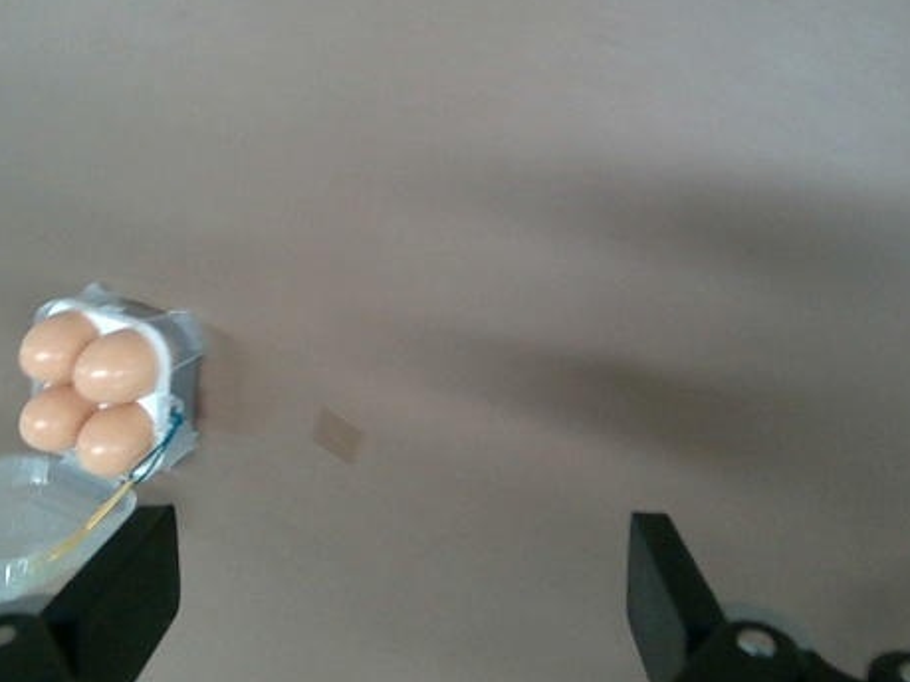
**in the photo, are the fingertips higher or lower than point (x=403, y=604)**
higher

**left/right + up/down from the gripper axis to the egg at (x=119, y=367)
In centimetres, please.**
left by 17.8 cm, then down by 3.9 cm

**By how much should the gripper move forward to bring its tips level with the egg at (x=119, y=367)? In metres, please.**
0.265 m

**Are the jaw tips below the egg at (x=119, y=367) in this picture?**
yes

